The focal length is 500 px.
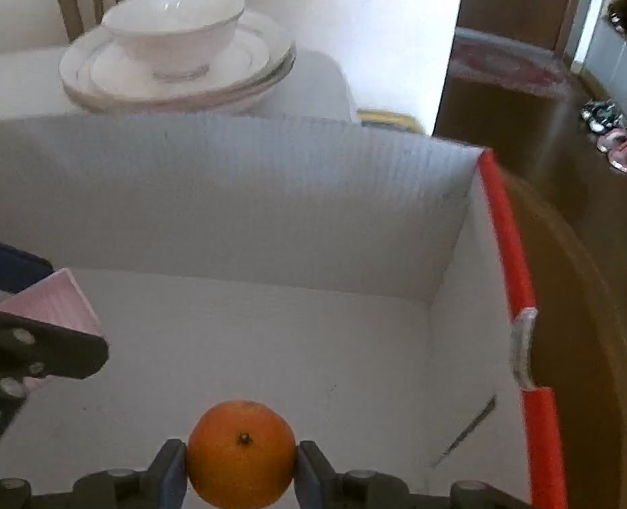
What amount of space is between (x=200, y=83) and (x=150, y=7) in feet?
0.295

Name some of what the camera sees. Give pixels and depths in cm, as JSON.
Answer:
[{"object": "open white cardboard box", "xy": [227, 198], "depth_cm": 24.1}, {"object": "mandarin orange", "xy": [242, 456], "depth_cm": 12.0}]

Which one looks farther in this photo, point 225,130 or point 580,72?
point 580,72

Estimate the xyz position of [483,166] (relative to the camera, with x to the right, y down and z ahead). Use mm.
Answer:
(73, -39, 206)

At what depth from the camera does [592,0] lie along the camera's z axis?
2.184 metres

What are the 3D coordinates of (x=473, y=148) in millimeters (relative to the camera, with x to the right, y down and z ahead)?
(70, -47, 207)

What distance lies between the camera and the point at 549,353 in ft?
0.872

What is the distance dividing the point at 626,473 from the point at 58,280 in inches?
10.51

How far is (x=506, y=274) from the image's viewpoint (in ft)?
0.549

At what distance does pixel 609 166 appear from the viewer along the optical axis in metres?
1.864

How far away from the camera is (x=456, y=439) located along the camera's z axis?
19.0 cm

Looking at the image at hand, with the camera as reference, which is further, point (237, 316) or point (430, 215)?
point (237, 316)

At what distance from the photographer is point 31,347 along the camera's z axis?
0.121 metres

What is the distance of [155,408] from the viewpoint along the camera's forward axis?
225 millimetres

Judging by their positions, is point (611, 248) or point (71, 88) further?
point (611, 248)

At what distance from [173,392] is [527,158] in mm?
1873

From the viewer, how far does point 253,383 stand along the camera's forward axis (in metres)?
0.240

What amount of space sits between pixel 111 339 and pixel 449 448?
0.179 m
